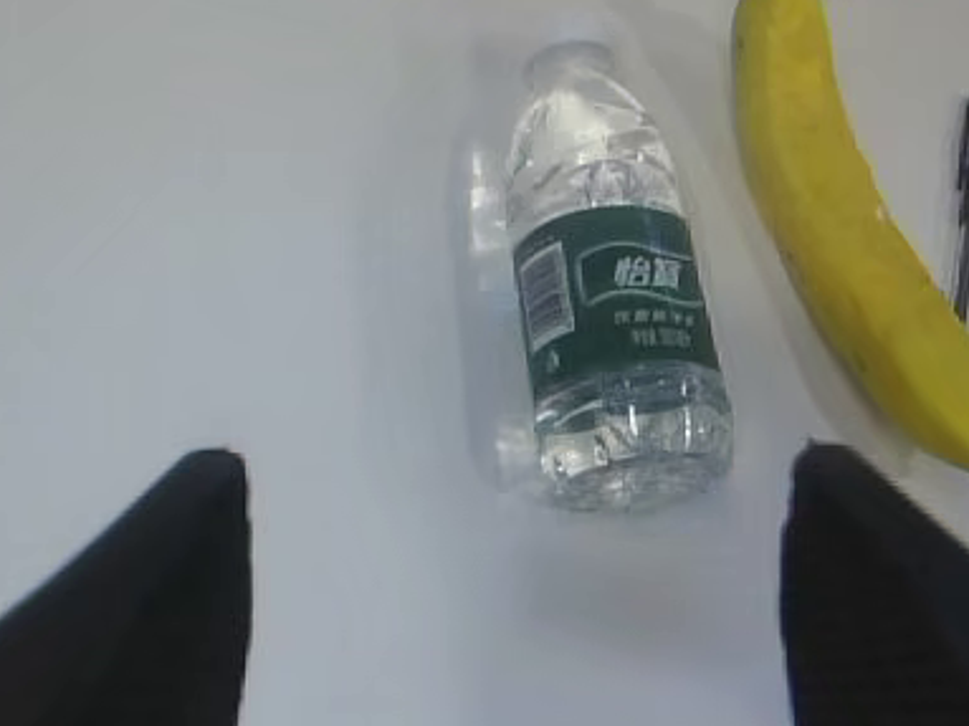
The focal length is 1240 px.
Does a push to the left in the image carry the bottle seen at (631, 403) away from or toward the banana seen at (874, 299)?
Away from

A mislabeled point sits on the banana seen at (874, 299) although it was supposed to mark the bottle seen at (631, 403). Is the mistake an offset to the left or right?
Right

